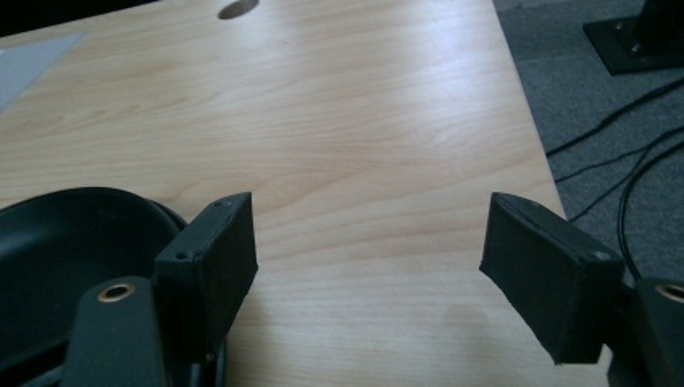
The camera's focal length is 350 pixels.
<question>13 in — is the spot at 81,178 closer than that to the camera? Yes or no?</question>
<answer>yes</answer>
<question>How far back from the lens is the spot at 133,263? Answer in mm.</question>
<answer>165 mm</answer>
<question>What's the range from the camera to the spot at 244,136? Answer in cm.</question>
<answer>23.7 cm</answer>
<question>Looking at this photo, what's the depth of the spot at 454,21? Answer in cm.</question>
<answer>26.2 cm</answer>
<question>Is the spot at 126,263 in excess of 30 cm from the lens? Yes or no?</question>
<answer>no</answer>
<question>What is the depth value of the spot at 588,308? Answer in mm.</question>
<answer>67 mm</answer>
